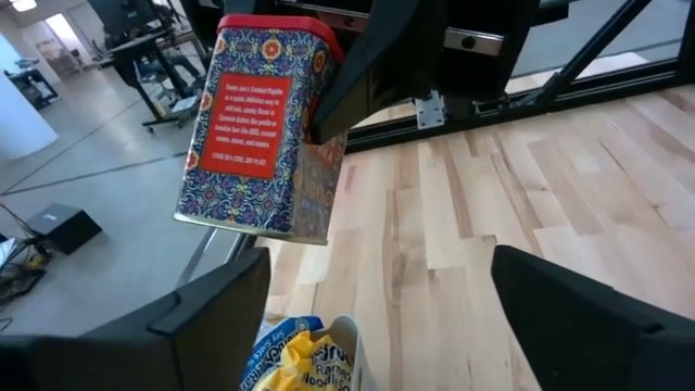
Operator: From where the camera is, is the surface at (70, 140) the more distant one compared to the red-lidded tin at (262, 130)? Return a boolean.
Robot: True
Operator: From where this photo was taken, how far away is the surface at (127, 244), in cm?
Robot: 233.4 cm.
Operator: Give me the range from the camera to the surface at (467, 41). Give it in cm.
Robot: 16.4 cm.
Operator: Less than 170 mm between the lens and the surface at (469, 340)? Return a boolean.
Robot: False
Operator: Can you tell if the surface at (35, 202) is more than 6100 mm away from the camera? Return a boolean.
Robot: False
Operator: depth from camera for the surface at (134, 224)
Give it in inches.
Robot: 99.2 in.
